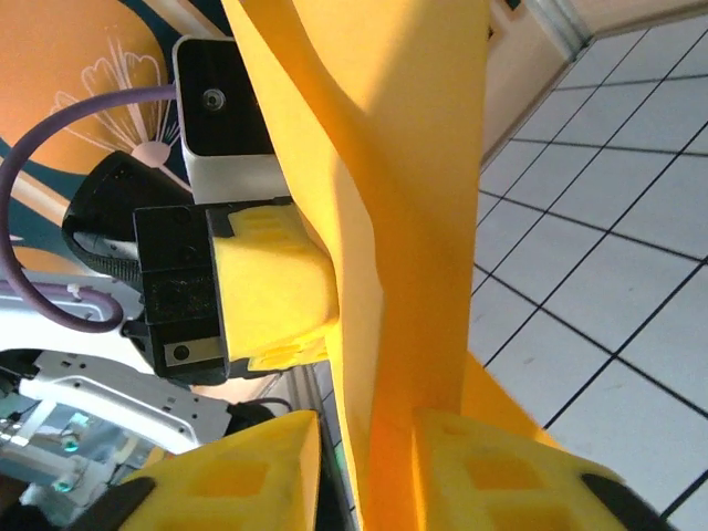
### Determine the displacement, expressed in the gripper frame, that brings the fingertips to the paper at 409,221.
8 millimeters right; 44 millimeters up; 8 millimeters forward

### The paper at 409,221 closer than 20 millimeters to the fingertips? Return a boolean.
False

